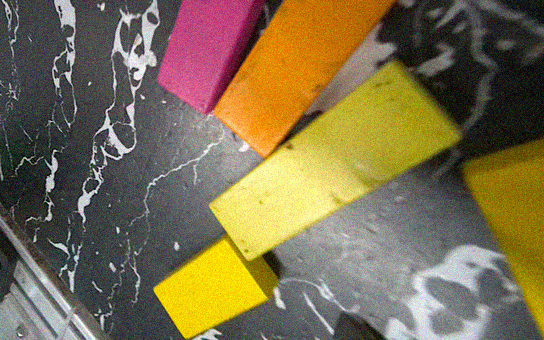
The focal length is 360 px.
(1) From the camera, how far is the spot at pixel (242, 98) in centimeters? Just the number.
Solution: 14.5
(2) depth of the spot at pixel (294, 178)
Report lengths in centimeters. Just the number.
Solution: 14.8
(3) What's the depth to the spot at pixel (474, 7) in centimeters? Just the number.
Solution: 12.6
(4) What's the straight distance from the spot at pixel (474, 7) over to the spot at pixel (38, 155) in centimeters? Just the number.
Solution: 23.9
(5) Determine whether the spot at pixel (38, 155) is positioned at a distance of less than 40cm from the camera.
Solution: Yes.
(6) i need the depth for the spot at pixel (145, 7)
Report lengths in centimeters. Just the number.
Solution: 15.9
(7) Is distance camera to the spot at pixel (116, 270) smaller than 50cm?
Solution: Yes.
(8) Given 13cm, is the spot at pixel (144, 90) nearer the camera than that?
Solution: No.
